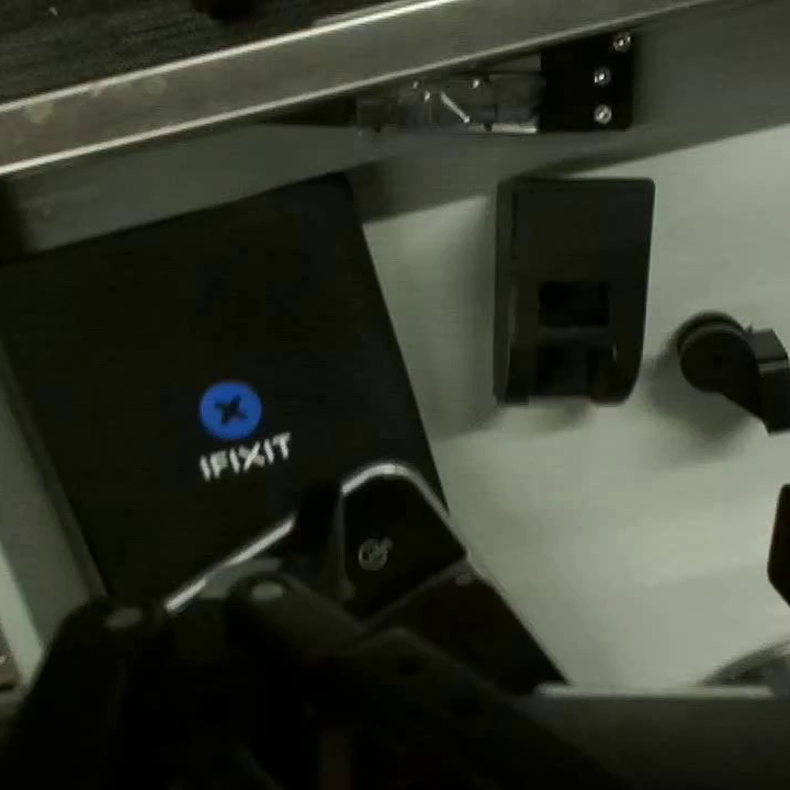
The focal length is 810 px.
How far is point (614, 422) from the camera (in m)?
0.322
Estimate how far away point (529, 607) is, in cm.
34.6
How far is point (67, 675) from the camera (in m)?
0.095
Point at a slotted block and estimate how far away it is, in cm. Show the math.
Position in the image: (575, 262)
Edge pixels: (570, 400), (576, 179)
Apparent size = sqrt((576 - 570)**2 + (400 - 179)**2) = 221 px
True size ~ 7.7 cm
Depth = focal length * true size / apparent size = 810 * 7.7 / 221 = 28.2 cm
